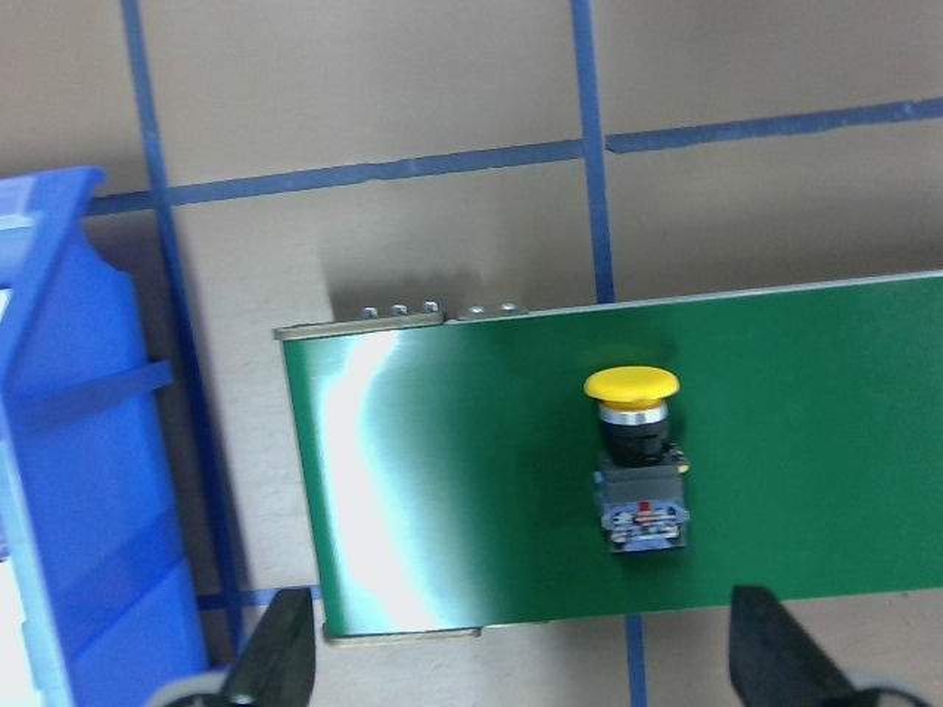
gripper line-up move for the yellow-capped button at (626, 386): Right 0.053 meters and up 0.028 meters
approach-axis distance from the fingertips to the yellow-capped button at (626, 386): 0.144 meters
